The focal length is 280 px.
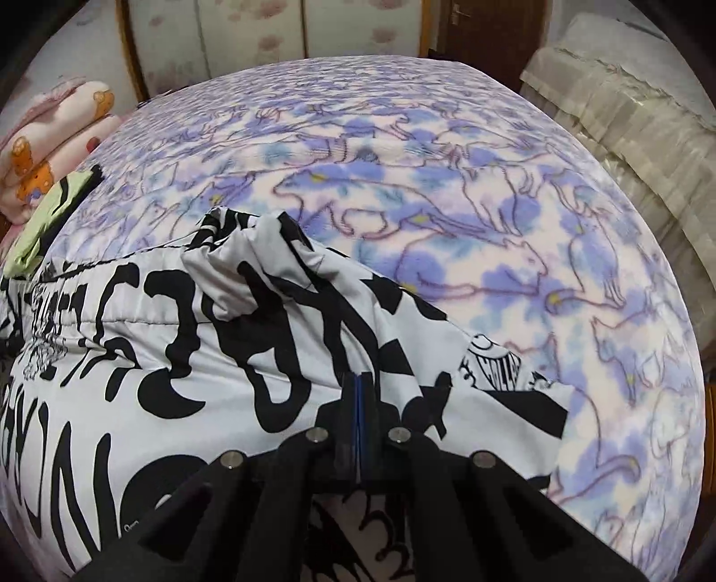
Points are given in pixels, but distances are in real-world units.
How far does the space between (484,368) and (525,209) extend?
0.176 m

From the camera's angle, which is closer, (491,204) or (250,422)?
(250,422)

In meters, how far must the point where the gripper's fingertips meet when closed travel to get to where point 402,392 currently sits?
0.023

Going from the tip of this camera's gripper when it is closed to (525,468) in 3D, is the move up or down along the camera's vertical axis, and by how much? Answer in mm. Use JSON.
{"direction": "down", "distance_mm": 37}

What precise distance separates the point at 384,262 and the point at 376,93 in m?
0.415

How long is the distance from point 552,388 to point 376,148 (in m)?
0.258

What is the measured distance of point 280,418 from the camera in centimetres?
11.4

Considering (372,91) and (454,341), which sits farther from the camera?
(372,91)

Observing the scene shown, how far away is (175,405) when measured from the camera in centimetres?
11.4

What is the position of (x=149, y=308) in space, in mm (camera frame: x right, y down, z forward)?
(-131, 1, 133)

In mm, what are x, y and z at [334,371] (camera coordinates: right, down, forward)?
(-12, 30, 125)

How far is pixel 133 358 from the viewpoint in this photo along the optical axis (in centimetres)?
12.6

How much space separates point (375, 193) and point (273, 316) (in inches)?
5.34

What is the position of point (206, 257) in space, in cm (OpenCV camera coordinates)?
(-8.2, -2.7, 12.8)

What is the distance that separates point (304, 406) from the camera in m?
0.118

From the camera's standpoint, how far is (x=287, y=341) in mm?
131

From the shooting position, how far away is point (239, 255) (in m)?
0.124

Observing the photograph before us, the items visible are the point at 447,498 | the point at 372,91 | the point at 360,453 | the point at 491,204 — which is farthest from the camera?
the point at 372,91

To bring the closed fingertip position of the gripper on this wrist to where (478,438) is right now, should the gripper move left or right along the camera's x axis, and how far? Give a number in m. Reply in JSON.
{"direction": "right", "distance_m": 0.049}

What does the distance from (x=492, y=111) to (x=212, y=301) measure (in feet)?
1.712

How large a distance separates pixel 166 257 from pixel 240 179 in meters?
0.120

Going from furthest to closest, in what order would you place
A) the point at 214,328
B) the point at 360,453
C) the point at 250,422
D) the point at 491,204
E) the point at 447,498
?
the point at 491,204 → the point at 214,328 → the point at 250,422 → the point at 360,453 → the point at 447,498

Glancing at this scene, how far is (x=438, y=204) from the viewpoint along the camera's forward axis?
208 mm

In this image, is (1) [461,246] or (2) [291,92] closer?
(1) [461,246]

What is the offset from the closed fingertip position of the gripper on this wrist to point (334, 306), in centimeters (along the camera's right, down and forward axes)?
(-1.3, -3.7, 0.2)

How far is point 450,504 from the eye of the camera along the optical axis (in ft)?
0.161

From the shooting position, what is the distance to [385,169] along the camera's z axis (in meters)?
0.226
